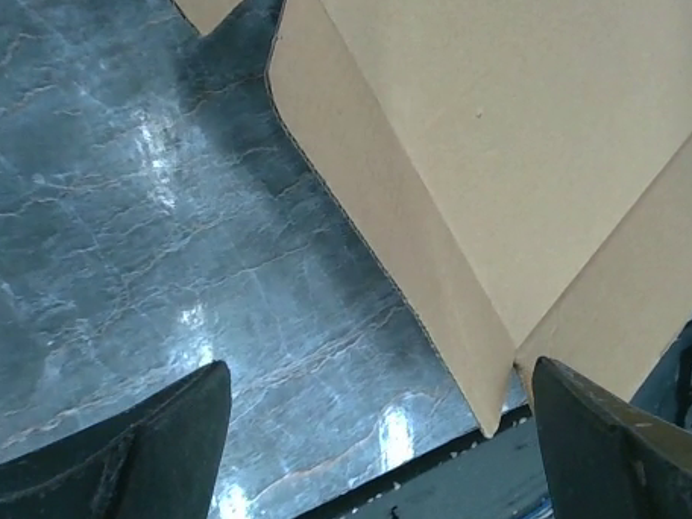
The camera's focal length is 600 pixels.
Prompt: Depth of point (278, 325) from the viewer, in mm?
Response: ~196 millimetres

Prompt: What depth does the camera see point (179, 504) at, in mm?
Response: ~113 millimetres

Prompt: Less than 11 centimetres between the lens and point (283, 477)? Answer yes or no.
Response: No

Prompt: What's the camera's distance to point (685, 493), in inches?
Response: ~2.8 inches

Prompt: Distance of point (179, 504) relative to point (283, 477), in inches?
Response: ~4.0 inches

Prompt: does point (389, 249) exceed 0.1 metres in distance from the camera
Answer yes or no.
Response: Yes

